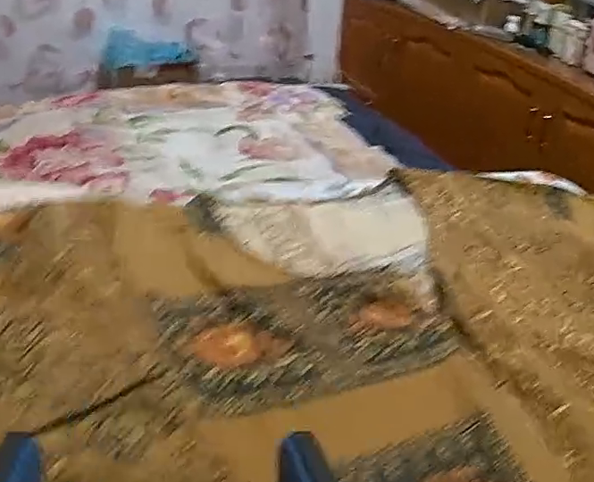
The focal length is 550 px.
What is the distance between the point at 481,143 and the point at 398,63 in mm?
520

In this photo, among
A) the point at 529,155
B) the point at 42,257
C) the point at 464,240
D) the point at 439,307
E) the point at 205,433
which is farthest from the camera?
the point at 529,155

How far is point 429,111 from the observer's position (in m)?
1.984

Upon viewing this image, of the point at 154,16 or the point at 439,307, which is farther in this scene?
the point at 154,16

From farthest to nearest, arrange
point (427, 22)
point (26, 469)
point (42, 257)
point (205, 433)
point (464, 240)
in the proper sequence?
1. point (427, 22)
2. point (464, 240)
3. point (42, 257)
4. point (205, 433)
5. point (26, 469)

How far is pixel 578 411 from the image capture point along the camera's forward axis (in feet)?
0.943

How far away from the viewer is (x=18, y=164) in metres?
0.999

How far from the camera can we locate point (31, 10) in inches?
66.96

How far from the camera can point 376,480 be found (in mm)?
232

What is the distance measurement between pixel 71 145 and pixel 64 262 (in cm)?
92.7

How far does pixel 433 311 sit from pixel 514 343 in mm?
57

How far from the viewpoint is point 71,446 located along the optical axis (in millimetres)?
185

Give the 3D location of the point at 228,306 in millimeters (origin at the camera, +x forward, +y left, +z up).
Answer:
(312, 39, -38)

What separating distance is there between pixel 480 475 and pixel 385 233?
0.689 ft

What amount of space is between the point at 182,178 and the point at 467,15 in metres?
1.284

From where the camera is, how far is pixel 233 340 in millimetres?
289

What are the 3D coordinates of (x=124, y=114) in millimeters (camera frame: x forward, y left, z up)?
(1256, 402, 312)

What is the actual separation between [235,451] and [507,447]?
0.456ft

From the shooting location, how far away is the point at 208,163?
3.607ft

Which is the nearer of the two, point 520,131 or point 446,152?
point 520,131

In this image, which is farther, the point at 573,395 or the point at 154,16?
the point at 154,16

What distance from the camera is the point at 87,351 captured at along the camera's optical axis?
0.235m

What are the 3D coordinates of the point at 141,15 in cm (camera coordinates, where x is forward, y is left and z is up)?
(192.2, 54.7, 87.6)
